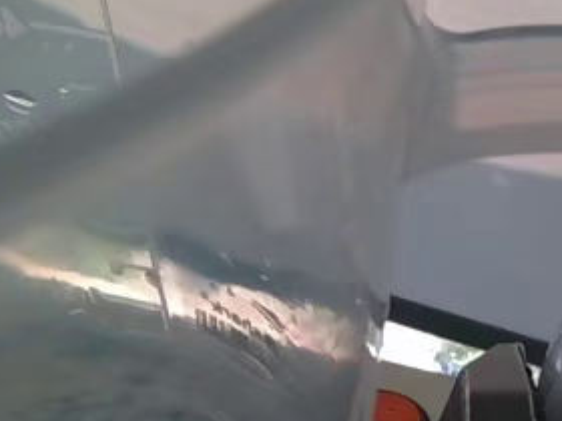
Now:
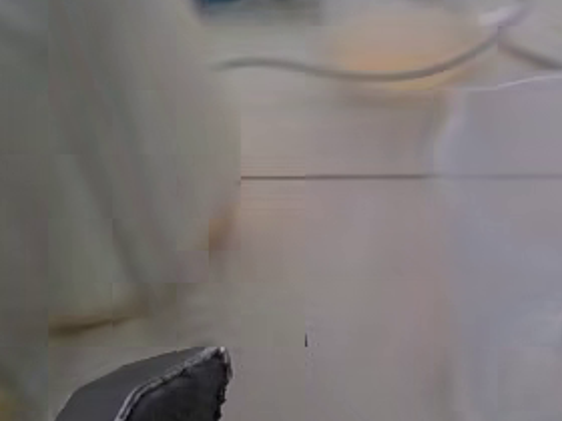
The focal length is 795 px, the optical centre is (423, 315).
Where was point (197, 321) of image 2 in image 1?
out of view
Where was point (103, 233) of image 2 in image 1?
out of view
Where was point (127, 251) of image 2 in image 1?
out of view
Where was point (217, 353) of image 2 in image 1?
on the gripper
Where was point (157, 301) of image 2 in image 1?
out of view
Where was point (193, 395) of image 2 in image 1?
on the gripper
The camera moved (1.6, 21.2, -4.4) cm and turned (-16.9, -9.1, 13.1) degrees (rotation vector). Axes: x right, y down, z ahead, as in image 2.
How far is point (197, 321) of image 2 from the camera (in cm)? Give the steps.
In image 1: out of view, so can't triangulate
Estimated depth ≈ 31.5 cm
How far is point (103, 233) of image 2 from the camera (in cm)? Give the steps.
In image 1: out of view, so can't triangulate
Estimated depth ≈ 29.5 cm
